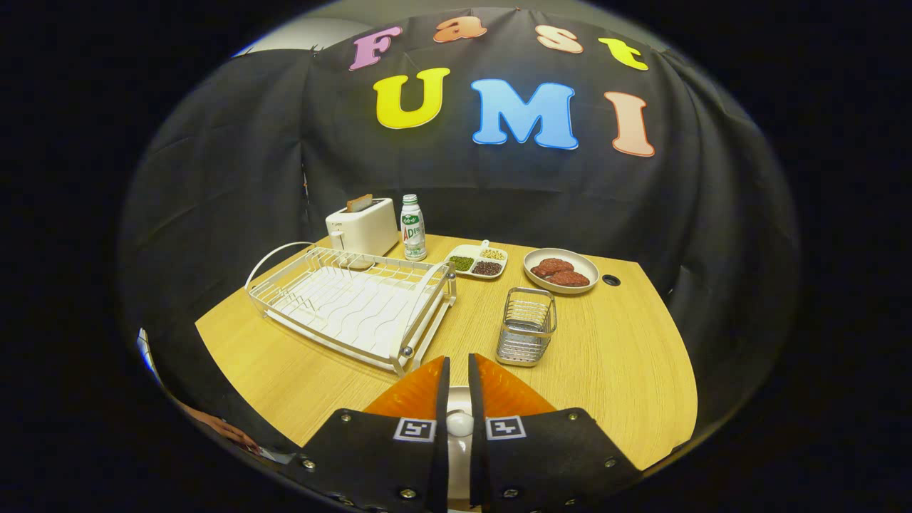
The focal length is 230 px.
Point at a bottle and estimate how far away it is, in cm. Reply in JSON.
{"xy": [412, 228], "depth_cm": 56.5}
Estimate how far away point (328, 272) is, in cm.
54.2
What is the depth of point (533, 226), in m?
0.748
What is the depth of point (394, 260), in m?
0.470
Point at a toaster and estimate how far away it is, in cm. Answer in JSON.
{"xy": [363, 224], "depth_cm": 51.8}
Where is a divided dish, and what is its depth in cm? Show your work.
Position in the image: (477, 260)
Endpoints: (447, 253), (506, 264)
Span in pixels = sqrt((506 - 447)^2 + (264 - 253)^2) = 60 px
Actual span ≈ 16.3 cm
Distance = focal length * actual span / span in pixels = 230 * 16.3 / 60 = 62.5 cm
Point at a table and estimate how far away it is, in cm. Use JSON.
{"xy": [620, 356], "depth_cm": 30.4}
